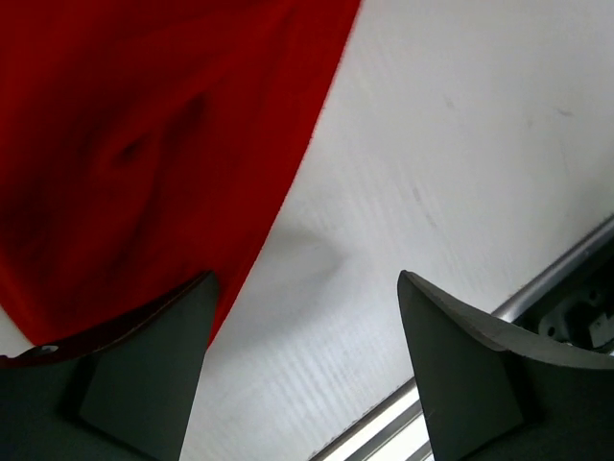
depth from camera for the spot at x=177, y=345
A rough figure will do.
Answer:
~11 cm.
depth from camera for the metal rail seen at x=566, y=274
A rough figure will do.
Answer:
~24 cm.
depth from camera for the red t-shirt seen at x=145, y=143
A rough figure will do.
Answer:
~13 cm.
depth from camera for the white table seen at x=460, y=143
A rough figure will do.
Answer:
~19 cm.
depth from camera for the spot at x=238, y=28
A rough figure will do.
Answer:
~13 cm.
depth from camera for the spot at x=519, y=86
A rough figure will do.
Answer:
~20 cm.
